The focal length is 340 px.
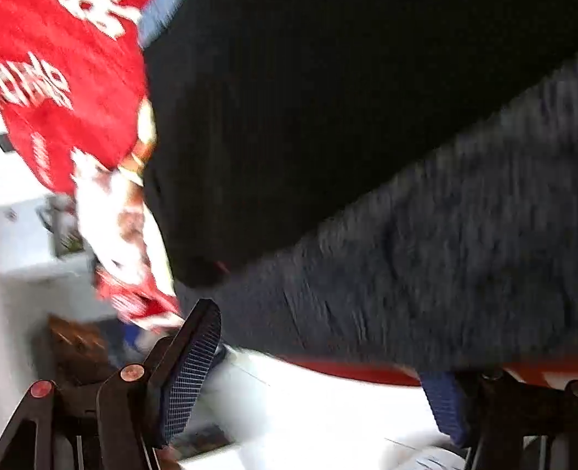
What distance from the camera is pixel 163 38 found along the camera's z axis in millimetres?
250

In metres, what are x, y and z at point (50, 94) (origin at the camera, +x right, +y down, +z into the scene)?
(-0.649, -0.360, 0.678)

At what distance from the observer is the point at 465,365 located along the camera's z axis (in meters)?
0.074

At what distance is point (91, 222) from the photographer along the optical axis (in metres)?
1.052

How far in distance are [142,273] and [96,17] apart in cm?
89.6

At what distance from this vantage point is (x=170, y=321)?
150.7 centimetres

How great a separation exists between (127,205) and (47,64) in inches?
18.51

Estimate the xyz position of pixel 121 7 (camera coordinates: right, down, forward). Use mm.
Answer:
(-249, -321, 360)

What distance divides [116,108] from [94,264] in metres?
0.952

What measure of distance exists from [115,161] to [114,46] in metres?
0.577

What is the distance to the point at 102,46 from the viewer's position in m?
0.458

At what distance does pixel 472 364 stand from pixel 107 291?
1.642m

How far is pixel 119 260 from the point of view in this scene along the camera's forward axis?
107.8 cm

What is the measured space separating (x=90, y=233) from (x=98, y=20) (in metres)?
0.889

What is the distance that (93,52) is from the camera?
48.2cm

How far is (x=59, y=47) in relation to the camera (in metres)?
0.481

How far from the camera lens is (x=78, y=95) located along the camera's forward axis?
659mm

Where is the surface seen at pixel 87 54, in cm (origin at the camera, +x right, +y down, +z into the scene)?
(-39.2, -33.5, 49.0)
